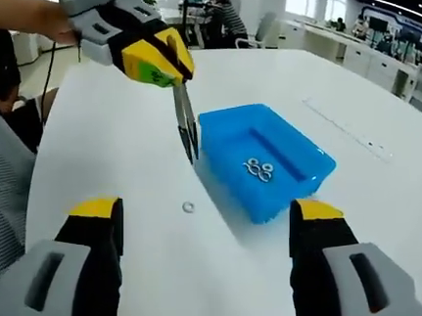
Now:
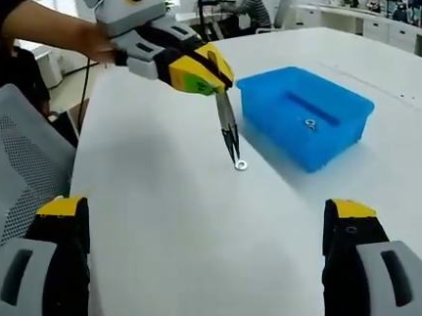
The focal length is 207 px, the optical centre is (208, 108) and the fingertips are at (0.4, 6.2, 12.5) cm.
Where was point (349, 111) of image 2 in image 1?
[309, 164]
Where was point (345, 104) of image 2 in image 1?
[306, 156]
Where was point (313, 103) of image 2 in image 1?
[275, 145]
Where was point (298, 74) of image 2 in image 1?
[264, 114]
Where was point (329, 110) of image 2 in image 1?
[290, 156]
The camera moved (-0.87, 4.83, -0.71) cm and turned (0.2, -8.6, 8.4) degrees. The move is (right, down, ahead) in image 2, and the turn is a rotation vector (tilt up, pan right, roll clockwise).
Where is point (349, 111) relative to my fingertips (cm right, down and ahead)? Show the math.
In image 1: (309, 164)
Lens distortion: too large to triangulate
Estimated depth ~ 23.6 cm
Right of the camera ~ 19.1 cm
Down from the camera ~ 0.3 cm
Offset = (right, down, depth) - fingertips = (19.1, 0.3, 23.6) - (0.4, 6.2, 12.5) = (18.7, -5.9, 11.1) cm
Between the fingers? no
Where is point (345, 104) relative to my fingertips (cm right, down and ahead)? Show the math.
In image 1: (306, 156)
Lens distortion: too large to triangulate
Estimated depth ~ 24.1 cm
Right of the camera ~ 18.8 cm
Down from the camera ~ -0.6 cm
Offset = (right, down, depth) - fingertips = (18.8, -0.6, 24.1) - (0.4, 6.2, 12.5) = (18.4, -6.8, 11.6) cm
Between the fingers? no
